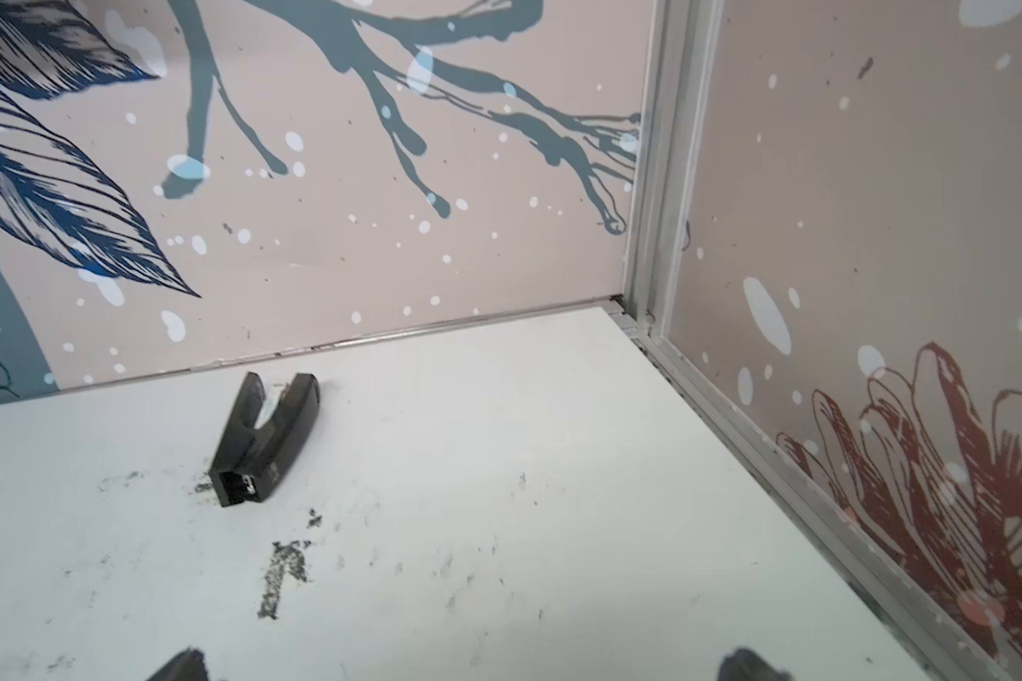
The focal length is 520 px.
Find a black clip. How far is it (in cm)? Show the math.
Location: (251, 459)
Edge pixels: (226, 424), (297, 452)
Size in the image = sqrt((297 - 226)^2 + (452 - 424)^2) = 76 px
True size ≈ 4.8 cm
Distance = focal length * true size / size in the image = 520 * 4.8 / 76 = 32.8 cm
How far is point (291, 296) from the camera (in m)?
0.480
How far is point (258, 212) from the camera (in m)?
0.442
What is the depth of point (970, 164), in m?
0.238
